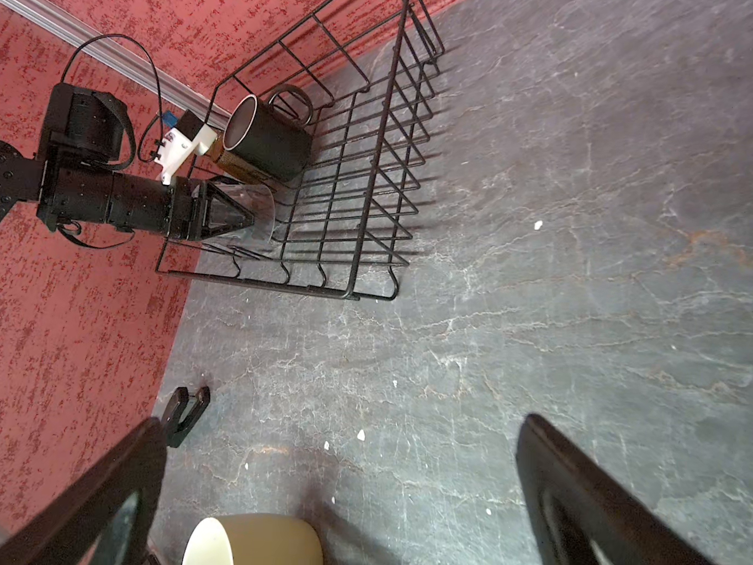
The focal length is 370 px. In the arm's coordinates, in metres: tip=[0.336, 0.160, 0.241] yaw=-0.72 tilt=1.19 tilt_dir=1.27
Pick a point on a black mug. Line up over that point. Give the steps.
Black mug: pixel (266, 137)
Where the gripper would land: (598, 463)
Offset right in the image ≈ -0.252 m
Offset up in the image ≈ 0.350 m
Image right, in the arm's axes = (cos(yaw), sin(yaw)) = (cos(-0.72), sin(-0.72)) = (0.752, -0.659)
Image up, in the arm's axes = (-sin(yaw), cos(yaw)) = (0.659, 0.752)
Move = offset right × image right + offset up × image up = -0.252 × (0.752, -0.659) + 0.350 × (0.659, 0.752) = (0.041, 0.429) m
Target = tip + move = (0.336, 0.160) + (0.041, 0.429) = (0.377, 0.589) m
Length of the move = √(0.041² + 0.429²) = 0.431 m
Lined up before moving (within 0.02 m)? 0.431 ≥ 0.02, so no
